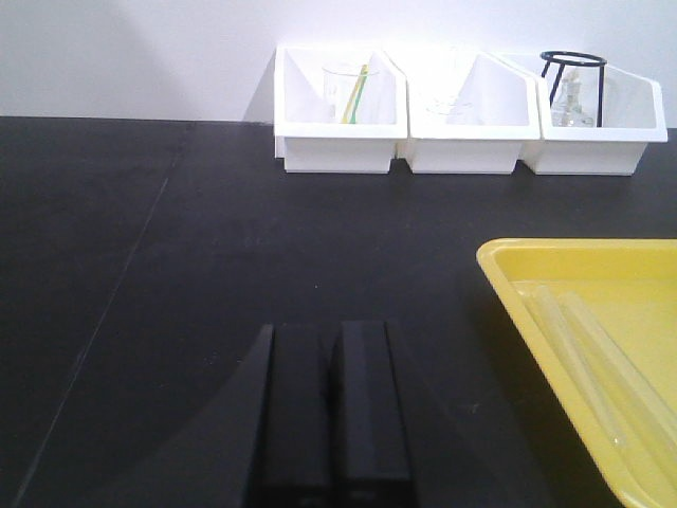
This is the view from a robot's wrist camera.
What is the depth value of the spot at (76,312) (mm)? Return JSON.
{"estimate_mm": 388}
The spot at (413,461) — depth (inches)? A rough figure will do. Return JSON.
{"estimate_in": 3}
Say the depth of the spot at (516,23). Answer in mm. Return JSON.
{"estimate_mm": 777}
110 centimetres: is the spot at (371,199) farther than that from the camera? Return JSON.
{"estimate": false}
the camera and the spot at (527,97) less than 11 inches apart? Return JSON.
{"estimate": false}
